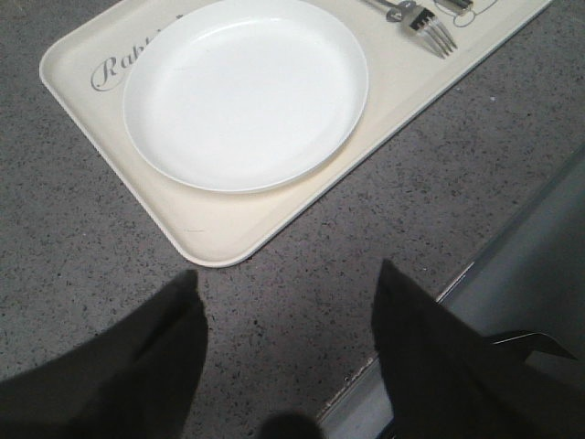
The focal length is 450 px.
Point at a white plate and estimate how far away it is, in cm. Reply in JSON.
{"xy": [249, 91], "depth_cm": 35.2}
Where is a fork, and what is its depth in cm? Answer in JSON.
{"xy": [419, 20], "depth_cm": 34.9}
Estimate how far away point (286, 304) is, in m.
0.277
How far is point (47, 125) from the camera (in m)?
0.364
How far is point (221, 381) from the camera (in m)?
0.261
